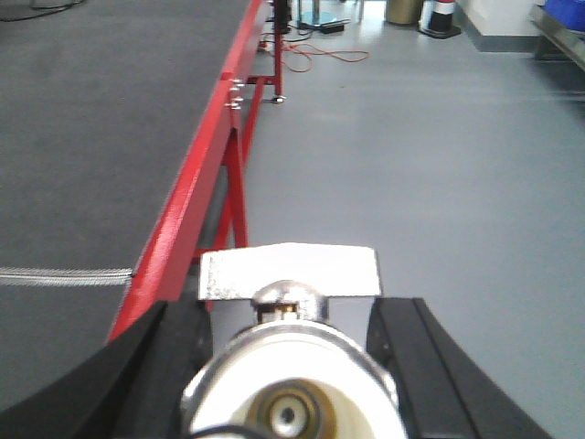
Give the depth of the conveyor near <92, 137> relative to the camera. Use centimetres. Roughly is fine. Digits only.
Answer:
78
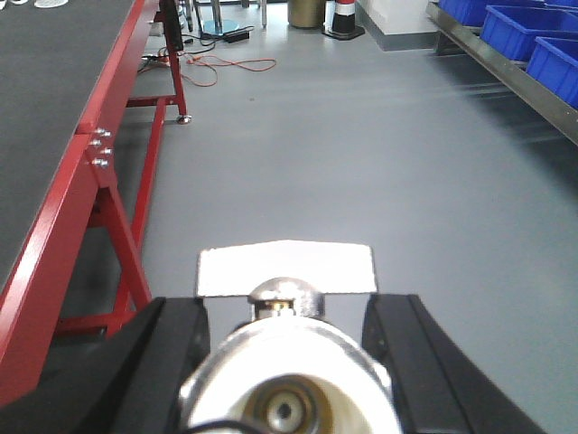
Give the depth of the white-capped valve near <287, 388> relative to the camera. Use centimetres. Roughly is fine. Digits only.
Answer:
10
